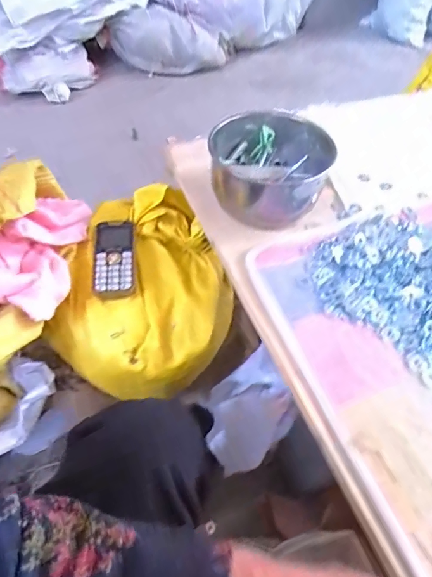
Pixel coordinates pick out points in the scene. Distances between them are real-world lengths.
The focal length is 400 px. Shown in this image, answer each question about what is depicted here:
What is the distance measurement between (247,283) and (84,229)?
0.271 m

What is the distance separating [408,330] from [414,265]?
88mm

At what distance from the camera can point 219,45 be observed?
198.9 cm

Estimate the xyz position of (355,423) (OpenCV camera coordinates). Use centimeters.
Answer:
(13.5, 13.0, 38.4)

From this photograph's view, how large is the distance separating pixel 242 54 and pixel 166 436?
222.8 cm

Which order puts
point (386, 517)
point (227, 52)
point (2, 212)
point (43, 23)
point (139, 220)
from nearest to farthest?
point (386, 517) < point (2, 212) < point (139, 220) < point (43, 23) < point (227, 52)

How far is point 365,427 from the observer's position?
0.382m

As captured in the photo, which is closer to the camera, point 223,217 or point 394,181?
point 223,217

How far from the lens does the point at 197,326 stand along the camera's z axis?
0.542 m

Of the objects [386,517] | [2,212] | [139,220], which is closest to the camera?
[386,517]

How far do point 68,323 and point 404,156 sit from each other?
23.40 inches

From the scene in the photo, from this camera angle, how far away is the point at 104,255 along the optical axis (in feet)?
1.822

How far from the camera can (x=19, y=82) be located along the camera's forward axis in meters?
1.567

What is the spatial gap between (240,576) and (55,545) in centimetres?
13.2

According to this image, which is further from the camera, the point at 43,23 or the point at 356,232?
the point at 43,23

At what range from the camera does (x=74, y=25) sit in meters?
1.728

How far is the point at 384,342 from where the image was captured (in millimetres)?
439

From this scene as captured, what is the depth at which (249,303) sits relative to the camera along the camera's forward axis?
1.536 feet

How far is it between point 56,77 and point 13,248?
1.432 metres

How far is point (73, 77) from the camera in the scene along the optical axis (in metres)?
1.685

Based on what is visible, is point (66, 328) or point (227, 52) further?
point (227, 52)

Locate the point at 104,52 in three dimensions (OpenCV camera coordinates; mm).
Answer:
(-494, -1049, 1764)

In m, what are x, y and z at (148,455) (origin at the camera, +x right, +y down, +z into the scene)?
(-0.067, 0.165, 0.393)
